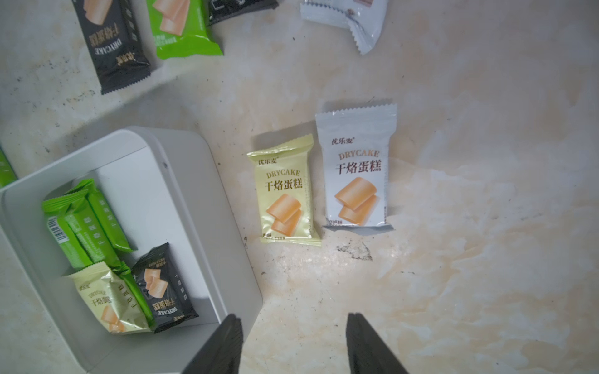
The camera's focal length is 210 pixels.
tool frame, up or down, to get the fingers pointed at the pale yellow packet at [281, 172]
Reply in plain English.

In the gripper's own frame, the vertical direction toward the pale yellow packet at [281, 172] is up.

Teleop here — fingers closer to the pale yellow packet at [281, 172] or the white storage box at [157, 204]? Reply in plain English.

Comparing distances from the fingertips to the pale yellow packet at [281, 172] and to the white storage box at [157, 204], the shorter one belongs to the pale yellow packet.

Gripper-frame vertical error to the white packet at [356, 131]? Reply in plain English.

To bring the jaws onto the white packet at [356, 131] vertically in the wrist view, the gripper should travel 5.9 cm up.

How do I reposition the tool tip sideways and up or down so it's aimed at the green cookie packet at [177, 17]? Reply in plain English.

Depth aside, aligning with the green cookie packet at [177, 17] needs a move of 8.6 cm left and 12.7 cm up.

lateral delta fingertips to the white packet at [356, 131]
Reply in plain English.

For the fingers to line up with the white packet at [356, 131], the hand should shift 4.2 cm right.

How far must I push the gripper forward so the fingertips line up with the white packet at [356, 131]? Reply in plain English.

The remaining forward travel before the fingers are even with the white packet at [356, 131] is 8.8 cm.

